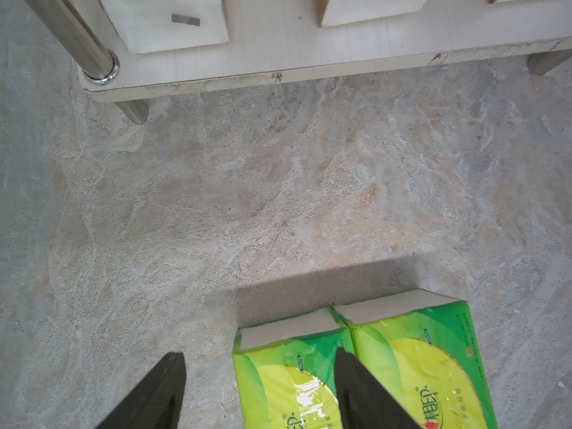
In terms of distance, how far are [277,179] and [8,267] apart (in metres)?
0.290

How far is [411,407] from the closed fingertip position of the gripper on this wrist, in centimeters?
15.8

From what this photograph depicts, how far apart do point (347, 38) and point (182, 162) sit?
0.614 feet

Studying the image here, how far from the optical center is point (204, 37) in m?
0.187

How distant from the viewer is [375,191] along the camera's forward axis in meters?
0.269

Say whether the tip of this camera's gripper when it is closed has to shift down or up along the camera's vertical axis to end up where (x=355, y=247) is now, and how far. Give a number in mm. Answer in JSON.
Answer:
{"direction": "up", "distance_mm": 21}

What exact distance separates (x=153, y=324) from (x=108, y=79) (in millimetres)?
212

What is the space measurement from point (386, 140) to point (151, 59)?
0.240 metres

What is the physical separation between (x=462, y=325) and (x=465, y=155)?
0.173 meters

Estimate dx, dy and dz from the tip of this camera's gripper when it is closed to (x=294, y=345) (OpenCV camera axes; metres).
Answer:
(0.015, 0.040, 0.088)

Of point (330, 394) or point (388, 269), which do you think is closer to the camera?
point (330, 394)

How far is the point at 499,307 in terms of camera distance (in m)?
0.270

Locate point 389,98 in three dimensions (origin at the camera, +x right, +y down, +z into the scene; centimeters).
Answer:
(11.2, -11.9, 28.2)

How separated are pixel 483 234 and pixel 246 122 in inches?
10.92

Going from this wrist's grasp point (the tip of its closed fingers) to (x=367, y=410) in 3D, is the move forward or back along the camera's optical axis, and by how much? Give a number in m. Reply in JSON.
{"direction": "back", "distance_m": 0.026}

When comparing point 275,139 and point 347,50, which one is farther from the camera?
point 275,139

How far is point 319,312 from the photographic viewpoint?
233mm

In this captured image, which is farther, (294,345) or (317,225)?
(317,225)

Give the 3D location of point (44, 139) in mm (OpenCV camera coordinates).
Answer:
(-259, -75, 235)

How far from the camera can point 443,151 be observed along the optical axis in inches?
11.09

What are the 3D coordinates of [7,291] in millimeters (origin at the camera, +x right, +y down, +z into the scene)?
(-284, 74, 215)

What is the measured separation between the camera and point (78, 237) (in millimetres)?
229

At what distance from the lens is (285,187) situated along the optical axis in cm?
25.8

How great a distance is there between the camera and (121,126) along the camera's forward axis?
246mm

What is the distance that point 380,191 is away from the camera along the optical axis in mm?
269
